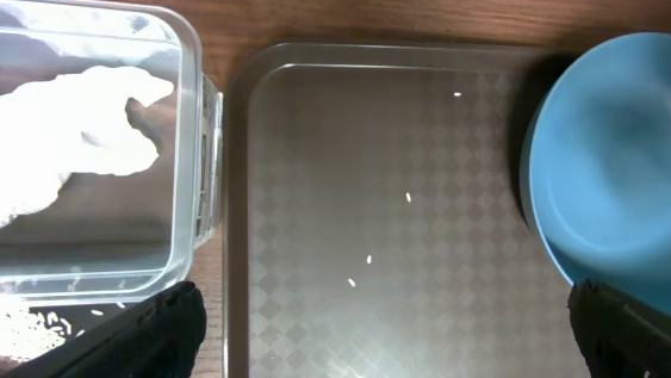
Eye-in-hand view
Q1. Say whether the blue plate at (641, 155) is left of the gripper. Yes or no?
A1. No.

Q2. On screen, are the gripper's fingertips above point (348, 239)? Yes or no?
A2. No.

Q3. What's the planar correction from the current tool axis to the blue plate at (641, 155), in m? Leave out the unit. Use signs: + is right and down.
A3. 0.212, 0.061

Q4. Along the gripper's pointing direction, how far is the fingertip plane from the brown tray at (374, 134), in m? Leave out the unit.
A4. 0.194

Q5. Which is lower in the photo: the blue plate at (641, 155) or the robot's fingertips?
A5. The robot's fingertips.

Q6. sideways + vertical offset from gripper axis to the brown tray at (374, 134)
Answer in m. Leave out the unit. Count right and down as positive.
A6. -0.007, 0.033

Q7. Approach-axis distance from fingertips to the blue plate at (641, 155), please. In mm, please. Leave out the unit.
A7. 217

